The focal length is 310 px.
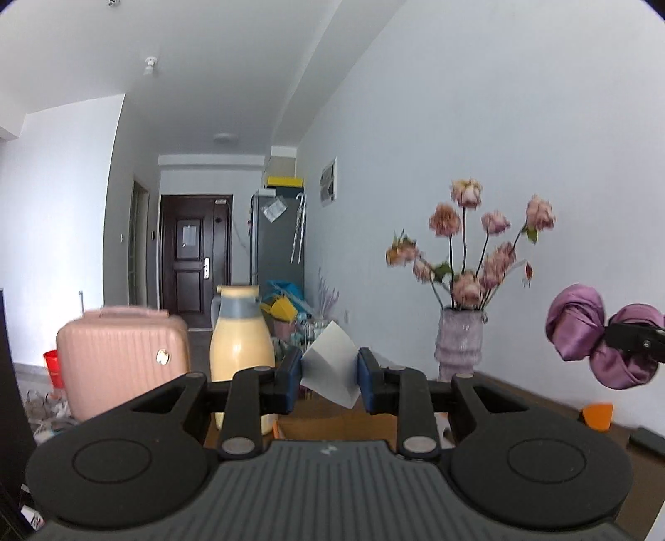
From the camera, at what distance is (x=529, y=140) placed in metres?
0.704

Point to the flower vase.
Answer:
[459,341]

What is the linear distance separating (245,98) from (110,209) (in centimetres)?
164.4

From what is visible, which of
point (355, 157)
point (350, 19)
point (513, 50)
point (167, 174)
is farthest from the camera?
point (167, 174)

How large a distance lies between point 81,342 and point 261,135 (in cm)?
358.9

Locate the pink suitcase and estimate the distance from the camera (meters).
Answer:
(121,358), 0.488 meters

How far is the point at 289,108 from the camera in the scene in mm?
2677

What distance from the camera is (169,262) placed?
427.1cm

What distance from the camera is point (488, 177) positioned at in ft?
2.939

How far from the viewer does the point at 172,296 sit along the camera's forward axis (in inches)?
169.36

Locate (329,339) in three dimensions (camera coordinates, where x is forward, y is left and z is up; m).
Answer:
(0.136, 0.001, -0.027)

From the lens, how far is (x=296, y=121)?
2.955 m

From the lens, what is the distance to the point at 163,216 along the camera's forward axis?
420.1cm

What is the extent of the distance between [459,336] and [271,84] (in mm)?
2574

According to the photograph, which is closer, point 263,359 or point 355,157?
point 263,359

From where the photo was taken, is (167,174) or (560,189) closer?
(560,189)

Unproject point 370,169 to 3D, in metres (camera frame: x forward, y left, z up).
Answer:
(1.763, -0.231, 0.653)

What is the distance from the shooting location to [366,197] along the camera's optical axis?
1819 millimetres

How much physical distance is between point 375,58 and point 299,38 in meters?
0.581
